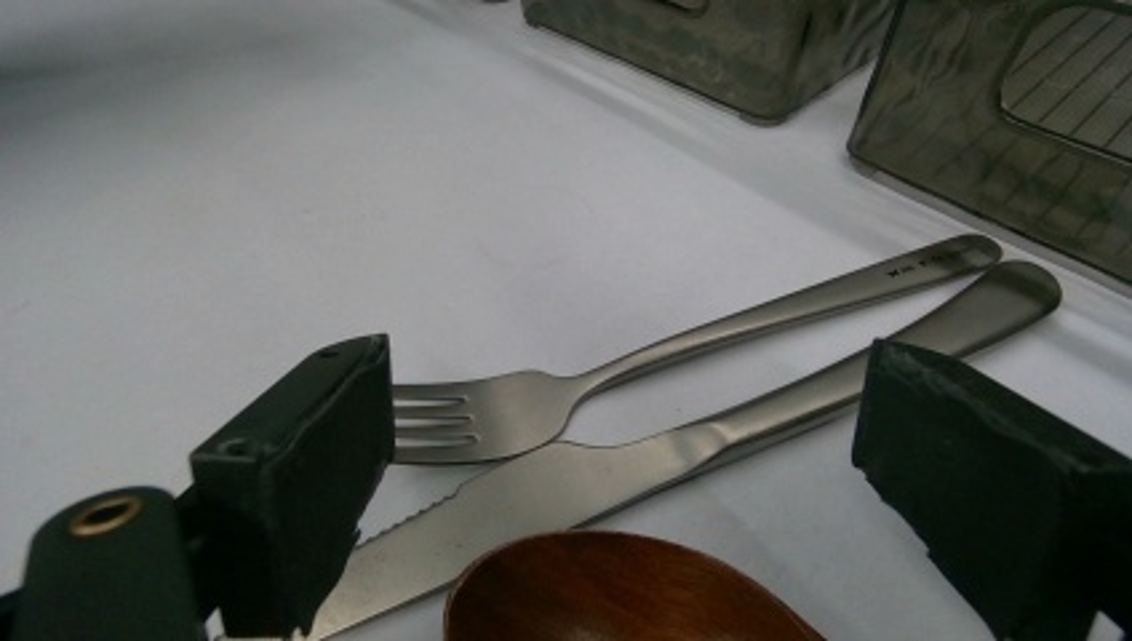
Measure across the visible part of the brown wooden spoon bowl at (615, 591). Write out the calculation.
True size ~ 5.5 cm
Edge pixels: (457, 586), (762, 586)
Size in the image = 762 - 457 = 305 px
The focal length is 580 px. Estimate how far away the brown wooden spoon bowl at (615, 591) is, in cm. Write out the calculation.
Distance from the camera = focal length * true size / size in the image = 580 * 5.5 / 305 = 10.5 cm
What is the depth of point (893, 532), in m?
0.117
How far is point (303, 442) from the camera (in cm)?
6.7
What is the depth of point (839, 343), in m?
0.149
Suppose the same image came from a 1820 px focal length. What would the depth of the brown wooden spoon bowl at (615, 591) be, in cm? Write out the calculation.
Distance from the camera = focal length * true size / size in the image = 1820 * 5.5 / 305 = 32.8 cm
